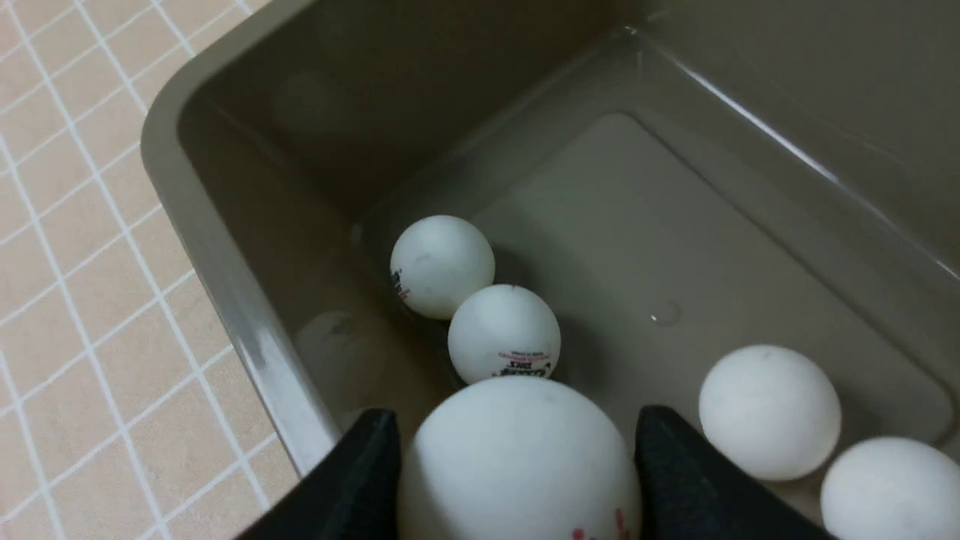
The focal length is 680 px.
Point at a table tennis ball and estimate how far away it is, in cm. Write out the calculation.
Location: (518, 466)
Edges: (405, 458), (630, 458)
Apparent span = 630 - 405 = 225 px
Physical span ≈ 3.5 cm
Distance from the camera = focal length × physical span / apparent span = 680 × 3.5 / 225 = 10.6 cm
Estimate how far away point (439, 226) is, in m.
0.252
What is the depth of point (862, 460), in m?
0.190
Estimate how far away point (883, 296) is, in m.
0.232
